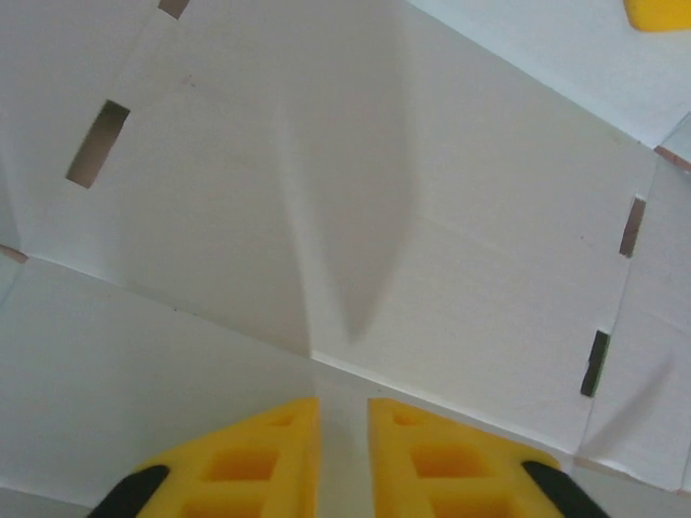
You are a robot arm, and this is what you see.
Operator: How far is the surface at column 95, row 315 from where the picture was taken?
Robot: Around 0.083 m.
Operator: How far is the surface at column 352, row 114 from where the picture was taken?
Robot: Around 0.104 m.
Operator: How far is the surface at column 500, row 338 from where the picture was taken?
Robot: Around 0.112 m.
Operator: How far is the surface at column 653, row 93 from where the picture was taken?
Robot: Around 0.120 m.
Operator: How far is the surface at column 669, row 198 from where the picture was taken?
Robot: Around 0.132 m.
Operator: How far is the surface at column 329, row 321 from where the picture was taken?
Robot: Around 0.100 m.
